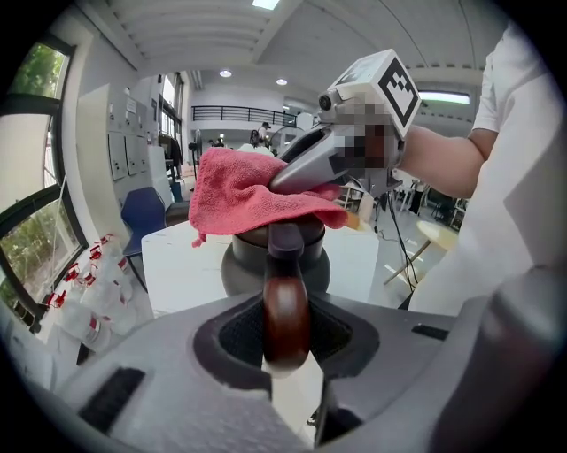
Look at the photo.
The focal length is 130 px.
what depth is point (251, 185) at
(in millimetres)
About 112 mm.

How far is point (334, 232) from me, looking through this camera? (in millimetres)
It's 549 mm away.

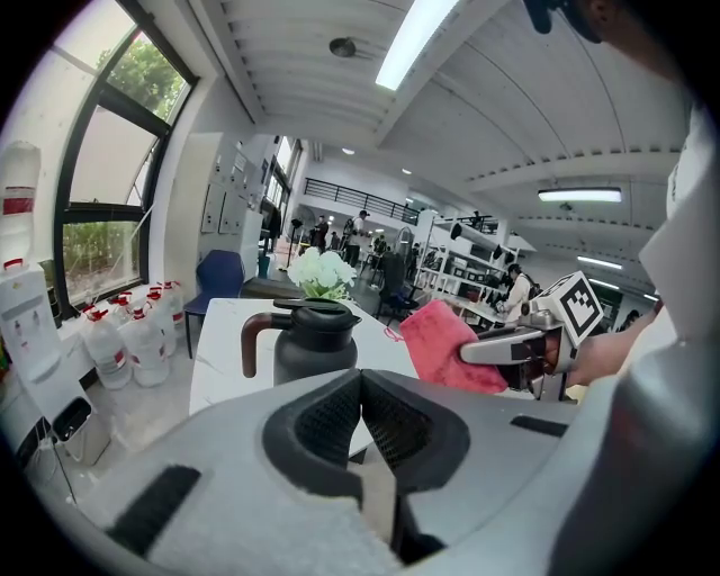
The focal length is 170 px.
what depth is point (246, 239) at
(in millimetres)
About 2035 mm.

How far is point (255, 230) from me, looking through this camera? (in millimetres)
It's 2271 mm away.

